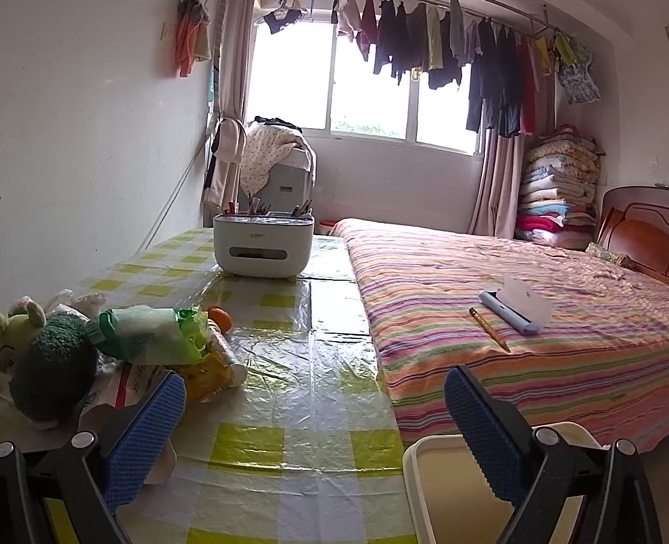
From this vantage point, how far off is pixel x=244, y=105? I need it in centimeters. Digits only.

173.2

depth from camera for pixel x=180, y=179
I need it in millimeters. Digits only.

1398

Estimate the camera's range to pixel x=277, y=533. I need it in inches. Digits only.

6.0

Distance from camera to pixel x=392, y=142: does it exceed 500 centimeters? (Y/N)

N

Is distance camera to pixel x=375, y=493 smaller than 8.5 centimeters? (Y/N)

N

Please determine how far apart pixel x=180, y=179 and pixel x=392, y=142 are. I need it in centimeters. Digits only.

199.4

